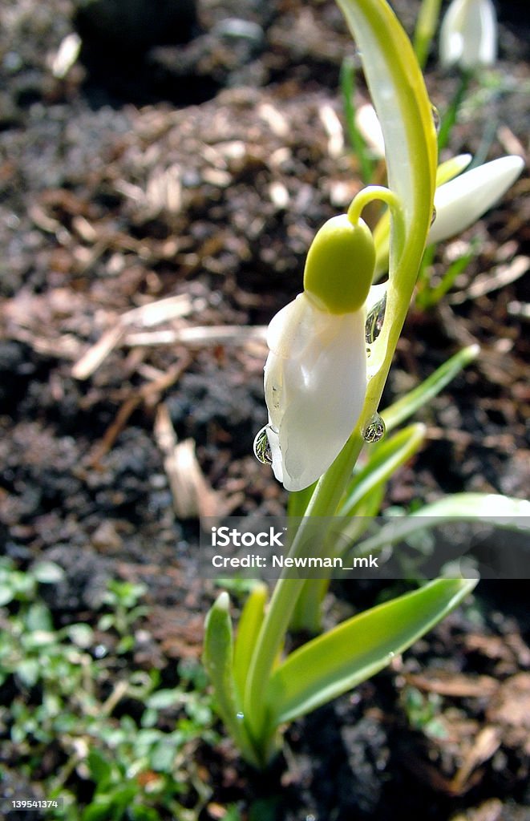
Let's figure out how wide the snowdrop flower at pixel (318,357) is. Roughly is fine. around 1 cm
